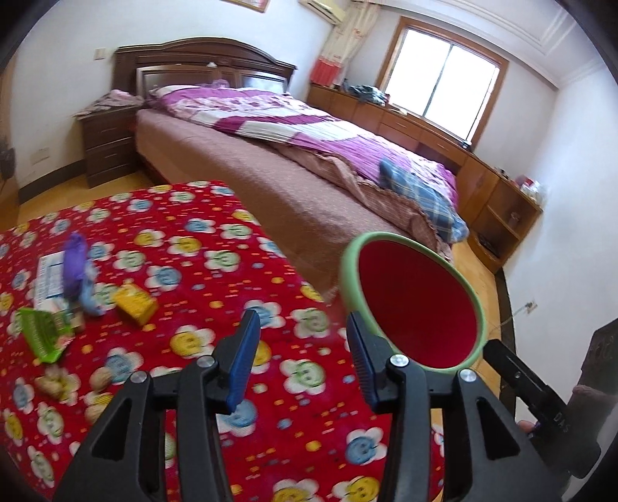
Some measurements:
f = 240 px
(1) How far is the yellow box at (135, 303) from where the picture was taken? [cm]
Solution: approx. 17.6 cm
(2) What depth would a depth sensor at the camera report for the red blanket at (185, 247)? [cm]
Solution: approx. 26.6 cm
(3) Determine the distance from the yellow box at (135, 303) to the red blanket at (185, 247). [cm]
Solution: approx. 10.6 cm
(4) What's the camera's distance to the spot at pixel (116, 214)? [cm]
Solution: approx. 26.7 cm
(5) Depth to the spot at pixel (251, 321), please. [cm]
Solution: approx. 10.3 cm
